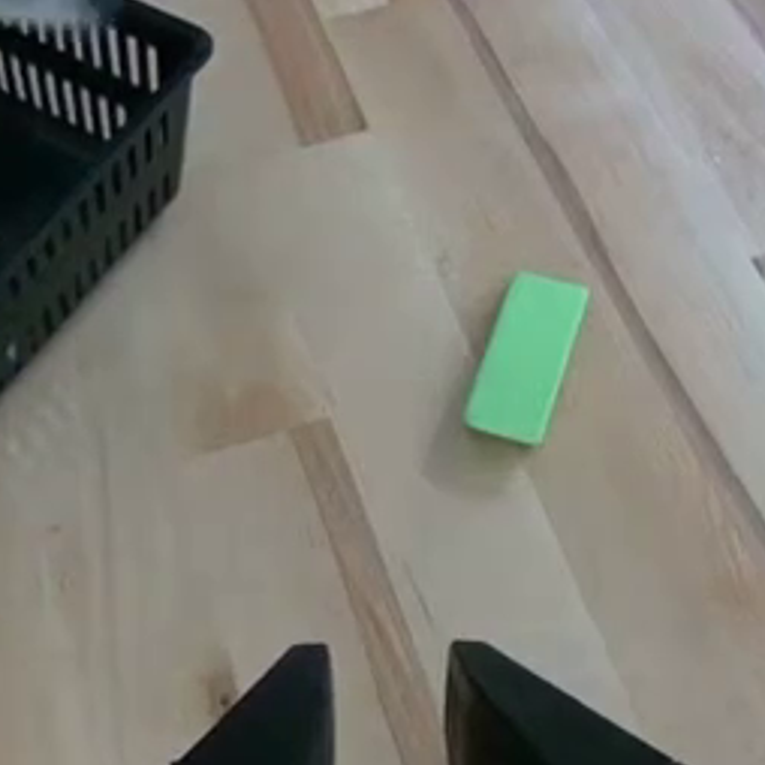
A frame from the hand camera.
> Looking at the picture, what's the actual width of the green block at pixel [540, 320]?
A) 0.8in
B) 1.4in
A
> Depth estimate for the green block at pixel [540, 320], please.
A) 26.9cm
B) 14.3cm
A
